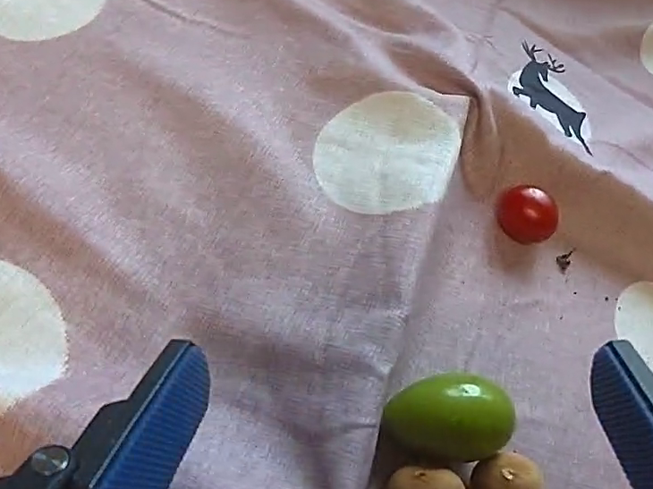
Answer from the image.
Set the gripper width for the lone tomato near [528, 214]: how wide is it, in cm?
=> 3.3 cm
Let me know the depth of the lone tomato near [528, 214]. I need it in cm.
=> 26.2 cm
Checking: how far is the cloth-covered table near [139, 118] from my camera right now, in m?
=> 0.209 m
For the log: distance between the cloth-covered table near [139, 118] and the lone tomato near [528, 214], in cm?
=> 18.4 cm
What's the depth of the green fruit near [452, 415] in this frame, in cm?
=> 17.1 cm
